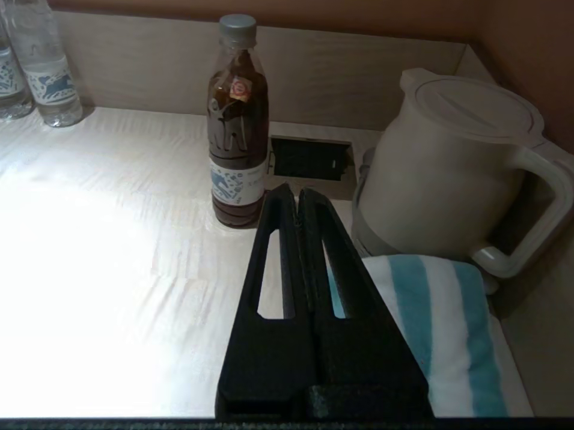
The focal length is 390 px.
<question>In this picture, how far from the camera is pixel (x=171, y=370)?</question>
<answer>34.4 cm</answer>
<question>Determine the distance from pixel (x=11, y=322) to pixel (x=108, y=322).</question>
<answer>9.3 cm</answer>
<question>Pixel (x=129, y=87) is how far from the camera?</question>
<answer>60.0 cm</answer>
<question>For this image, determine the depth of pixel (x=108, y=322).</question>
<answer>37.0 cm</answer>
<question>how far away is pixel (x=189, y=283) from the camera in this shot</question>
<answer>41.0 cm</answer>
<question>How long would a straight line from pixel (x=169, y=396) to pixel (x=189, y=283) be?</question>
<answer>11.7 cm</answer>
